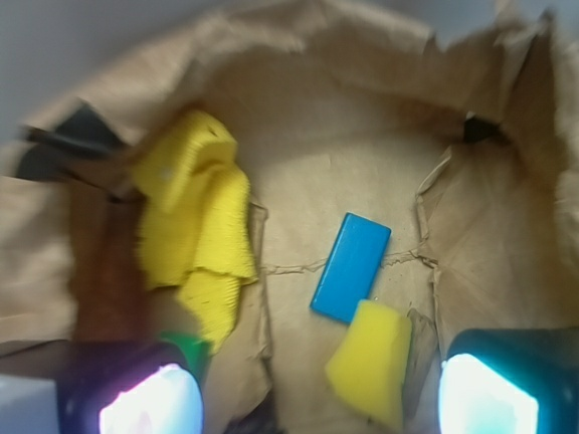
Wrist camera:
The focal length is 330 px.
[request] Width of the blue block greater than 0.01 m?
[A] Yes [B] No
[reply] A
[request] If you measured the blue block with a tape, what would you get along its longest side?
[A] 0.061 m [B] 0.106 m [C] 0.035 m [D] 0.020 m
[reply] A
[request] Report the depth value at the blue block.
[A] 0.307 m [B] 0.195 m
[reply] B
